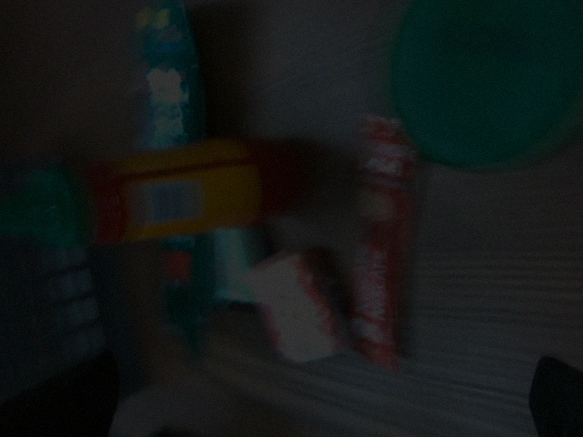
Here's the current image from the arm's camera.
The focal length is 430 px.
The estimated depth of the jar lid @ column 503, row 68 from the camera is 12.1 cm.
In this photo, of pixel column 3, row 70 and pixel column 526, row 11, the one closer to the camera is pixel column 526, row 11.
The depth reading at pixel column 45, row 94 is 69.8 cm.
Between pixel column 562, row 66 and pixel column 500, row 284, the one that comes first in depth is pixel column 562, row 66.
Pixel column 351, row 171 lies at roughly 27.4 cm from the camera.
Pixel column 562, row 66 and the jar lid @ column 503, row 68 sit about 1.6 cm from each other.
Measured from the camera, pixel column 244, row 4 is 32.8 cm away.
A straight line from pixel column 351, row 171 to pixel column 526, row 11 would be 16.5 cm long.
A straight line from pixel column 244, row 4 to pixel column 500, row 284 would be 26.9 cm long.
